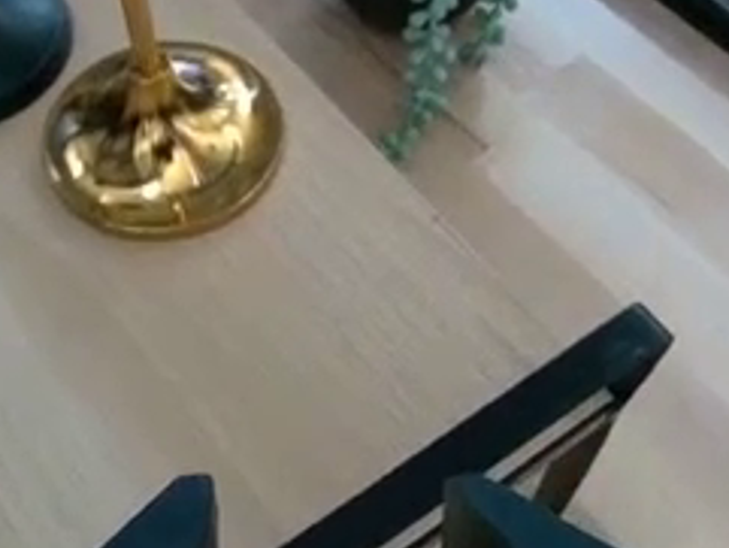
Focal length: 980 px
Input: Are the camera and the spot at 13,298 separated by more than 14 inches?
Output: No.
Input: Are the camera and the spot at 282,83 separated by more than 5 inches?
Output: Yes.
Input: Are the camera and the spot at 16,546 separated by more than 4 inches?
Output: Yes.
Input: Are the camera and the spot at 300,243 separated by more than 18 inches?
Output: No.
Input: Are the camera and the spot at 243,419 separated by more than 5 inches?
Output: Yes.
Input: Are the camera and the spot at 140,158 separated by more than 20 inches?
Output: No.
